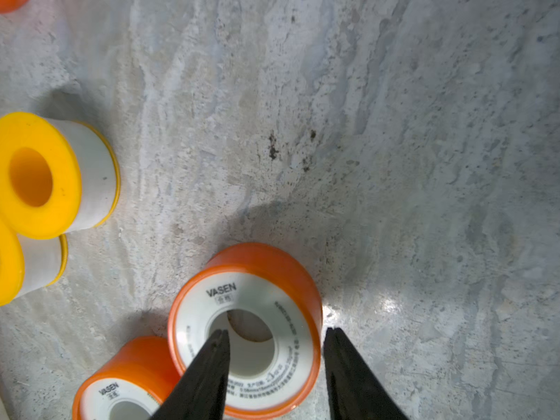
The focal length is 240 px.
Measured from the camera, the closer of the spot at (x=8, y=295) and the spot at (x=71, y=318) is the spot at (x=8, y=295).
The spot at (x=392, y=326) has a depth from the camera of 11.4 cm.
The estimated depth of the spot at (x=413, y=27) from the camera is 9.3 cm.
